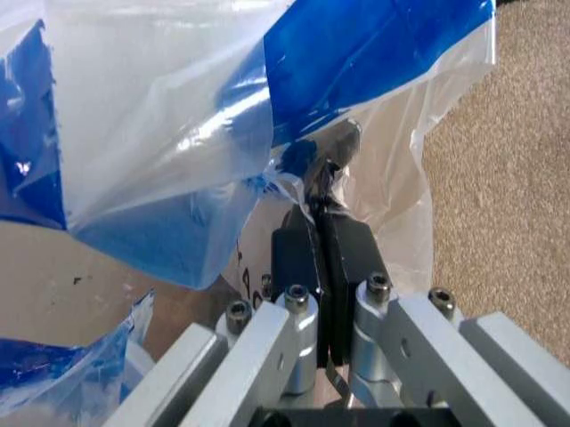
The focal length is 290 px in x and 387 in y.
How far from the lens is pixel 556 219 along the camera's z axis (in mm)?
311

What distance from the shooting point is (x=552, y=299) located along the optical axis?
293 millimetres

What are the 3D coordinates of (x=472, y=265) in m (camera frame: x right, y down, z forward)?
(0.216, 0.041, 0.324)

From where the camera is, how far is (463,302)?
0.317 meters

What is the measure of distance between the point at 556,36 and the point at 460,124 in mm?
141

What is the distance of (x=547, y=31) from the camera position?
1.201 feet

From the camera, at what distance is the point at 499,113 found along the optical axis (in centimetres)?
35.9

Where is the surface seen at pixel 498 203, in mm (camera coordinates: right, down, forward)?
(252, -12, 333)

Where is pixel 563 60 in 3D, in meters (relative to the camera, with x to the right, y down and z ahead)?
(0.345, -0.144, 0.351)

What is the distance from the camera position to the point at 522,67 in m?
0.365

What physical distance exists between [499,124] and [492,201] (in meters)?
0.079

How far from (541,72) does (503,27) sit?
69 mm

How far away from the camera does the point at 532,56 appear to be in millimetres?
364

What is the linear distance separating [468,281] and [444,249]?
1.37 inches

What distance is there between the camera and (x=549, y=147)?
33.2 centimetres

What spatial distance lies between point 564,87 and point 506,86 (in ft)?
0.185

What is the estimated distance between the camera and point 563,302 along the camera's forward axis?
29.0cm
